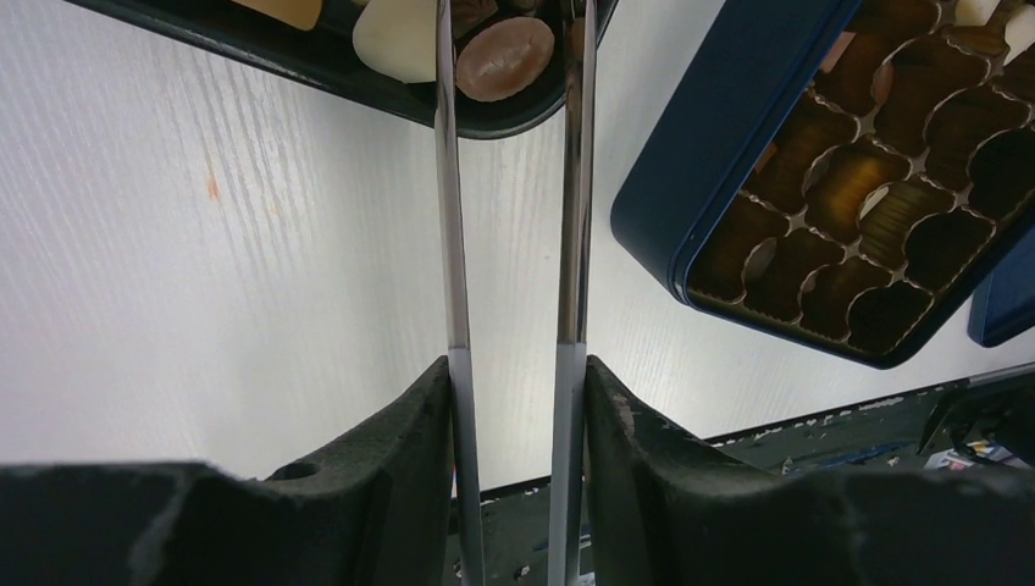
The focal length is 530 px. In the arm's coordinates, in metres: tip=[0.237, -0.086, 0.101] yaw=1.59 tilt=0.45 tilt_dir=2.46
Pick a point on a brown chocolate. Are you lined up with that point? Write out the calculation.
Brown chocolate: pixel (504, 57)
Spot straight below the gripper: (454, 230)
Error right in the image ≈ 0.018 m
Error up in the image ≈ 0.070 m
Image right, in the arm's axes = (cos(yaw), sin(yaw)) = (cos(1.59), sin(1.59)) = (-0.019, 1.000)
Image up, in the arm's axes = (-sin(yaw), cos(yaw)) = (-1.000, -0.019)
Move = error right * image right + error up * image up = 0.018 * (-0.019, 1.000) + 0.070 * (-1.000, -0.019) = (-0.070, 0.017) m
New position = tip + move = (0.237, -0.086) + (-0.070, 0.017) = (0.167, -0.069) m
Distance to move = sqrt((-0.070)^2 + 0.017^2) = 0.072 m
Lined up (within 0.02 m)? 0.072 >= 0.02, so no
